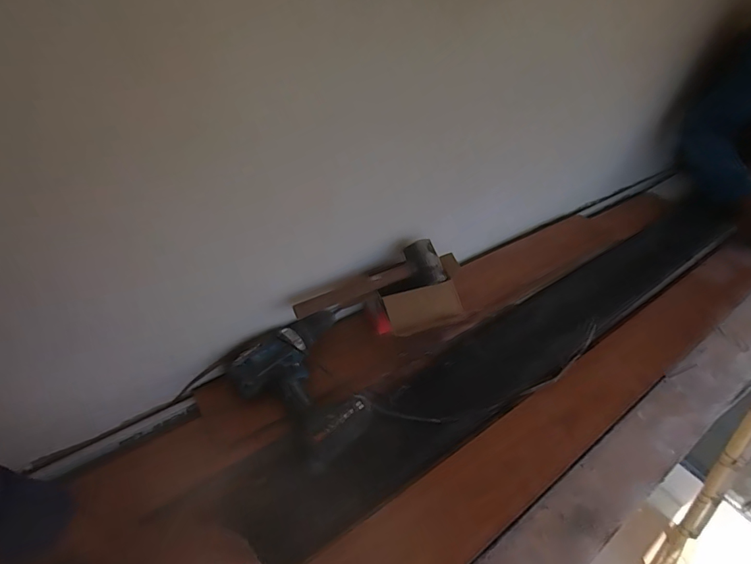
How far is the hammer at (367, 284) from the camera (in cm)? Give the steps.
Edge pixels: (292, 305), (443, 267)
True span across the view ≈ 25.4 cm
Span in pixels = √((443 - 292)² + (305 - 267)²) = 156 px
Focal length ≈ 420 px
Distance from the camera = focal length · true span / span in pixels = 420 · 25.4 / 156 = 68.4 cm
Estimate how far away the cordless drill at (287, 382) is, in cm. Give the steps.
Edge pixels: (265, 332), (357, 439)
True span across the view ≈ 21.8 cm
Span in pixels = √((357 - 265)² + (439 - 332)²) = 141 px
Distance from the camera = focal length · true span / span in pixels = 420 · 21.8 / 141 = 64.9 cm
